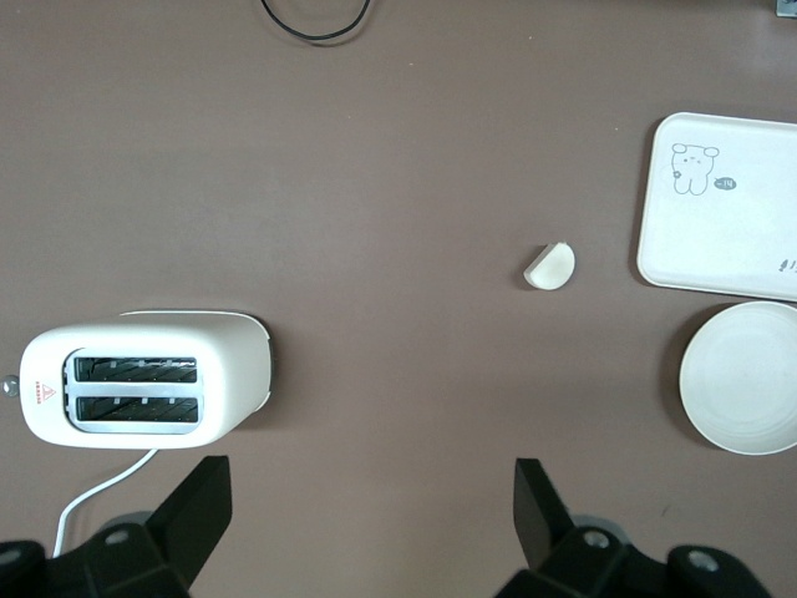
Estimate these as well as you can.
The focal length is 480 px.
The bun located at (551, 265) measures 0.064 m across.
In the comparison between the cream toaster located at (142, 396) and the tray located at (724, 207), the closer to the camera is the cream toaster.
